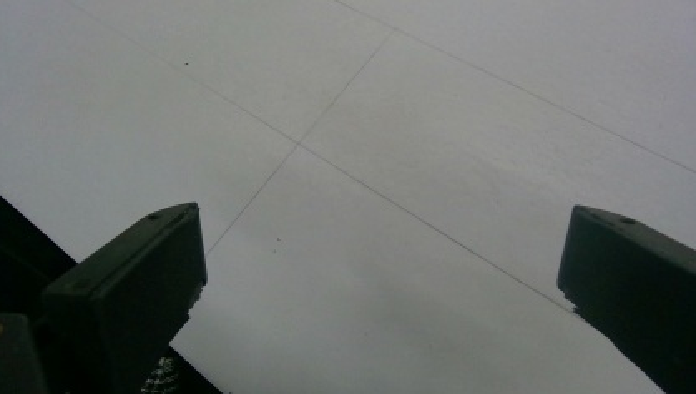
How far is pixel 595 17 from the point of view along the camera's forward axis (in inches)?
8.20

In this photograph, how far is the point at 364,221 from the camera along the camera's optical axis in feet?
0.57

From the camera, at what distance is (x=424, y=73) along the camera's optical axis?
20.1 centimetres

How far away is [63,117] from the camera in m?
0.20

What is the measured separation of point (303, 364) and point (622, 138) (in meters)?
0.19

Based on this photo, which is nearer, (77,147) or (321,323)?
(321,323)

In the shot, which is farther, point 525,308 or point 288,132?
point 288,132

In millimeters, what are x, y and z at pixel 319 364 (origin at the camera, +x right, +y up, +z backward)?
(-12, -71, -152)

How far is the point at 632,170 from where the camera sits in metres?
0.17

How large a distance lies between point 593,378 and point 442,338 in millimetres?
61

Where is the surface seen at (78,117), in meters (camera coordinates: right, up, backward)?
(-0.152, 0.045, -0.201)

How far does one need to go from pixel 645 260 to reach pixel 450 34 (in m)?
0.17

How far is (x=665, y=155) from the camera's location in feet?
0.58

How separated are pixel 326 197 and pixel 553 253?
0.11m

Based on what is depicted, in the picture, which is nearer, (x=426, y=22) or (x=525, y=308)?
(x=525, y=308)

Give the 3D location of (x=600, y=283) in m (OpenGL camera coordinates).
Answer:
(0.058, -0.020, -0.083)

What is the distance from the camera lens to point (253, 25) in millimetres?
220

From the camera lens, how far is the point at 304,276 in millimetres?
165

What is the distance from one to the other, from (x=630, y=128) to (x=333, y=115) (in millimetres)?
152

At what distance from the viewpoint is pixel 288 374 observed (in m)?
0.15
